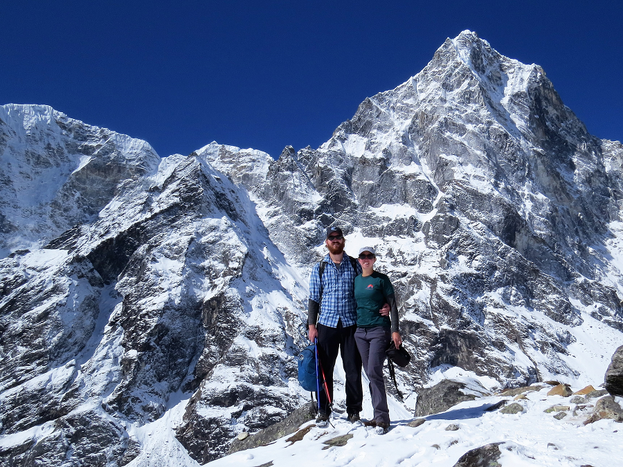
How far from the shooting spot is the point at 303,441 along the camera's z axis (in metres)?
8.87

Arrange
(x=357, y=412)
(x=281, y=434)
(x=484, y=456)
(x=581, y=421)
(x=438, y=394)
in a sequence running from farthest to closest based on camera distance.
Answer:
1. (x=438, y=394)
2. (x=281, y=434)
3. (x=357, y=412)
4. (x=581, y=421)
5. (x=484, y=456)

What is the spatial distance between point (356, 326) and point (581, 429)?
13.3ft

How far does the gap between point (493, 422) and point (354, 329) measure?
9.74 ft

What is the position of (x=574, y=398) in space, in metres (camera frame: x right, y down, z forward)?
(5.34, 3.34, 8.64)

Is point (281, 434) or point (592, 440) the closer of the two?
point (592, 440)

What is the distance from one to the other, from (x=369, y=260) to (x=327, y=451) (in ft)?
11.4

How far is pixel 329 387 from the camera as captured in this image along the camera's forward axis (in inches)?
359

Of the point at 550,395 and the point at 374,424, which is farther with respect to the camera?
the point at 550,395

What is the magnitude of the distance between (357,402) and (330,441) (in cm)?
106

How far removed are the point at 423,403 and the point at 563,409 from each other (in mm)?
7636

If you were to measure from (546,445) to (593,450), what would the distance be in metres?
0.56

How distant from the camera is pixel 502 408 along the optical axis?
29.3ft

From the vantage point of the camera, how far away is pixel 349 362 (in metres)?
8.50

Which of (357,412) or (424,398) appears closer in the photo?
(357,412)

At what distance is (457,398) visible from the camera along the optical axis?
546 inches

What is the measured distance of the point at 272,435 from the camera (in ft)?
43.4

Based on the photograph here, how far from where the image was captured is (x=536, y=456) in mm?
5516

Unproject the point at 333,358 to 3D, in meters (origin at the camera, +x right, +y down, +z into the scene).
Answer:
(0.47, 2.62, 8.95)

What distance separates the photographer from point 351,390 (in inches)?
339

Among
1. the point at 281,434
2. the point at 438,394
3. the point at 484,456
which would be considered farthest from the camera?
the point at 438,394

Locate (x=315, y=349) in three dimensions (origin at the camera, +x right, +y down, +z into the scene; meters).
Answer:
(0.09, 2.40, 8.79)

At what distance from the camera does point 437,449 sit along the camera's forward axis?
21.0 feet
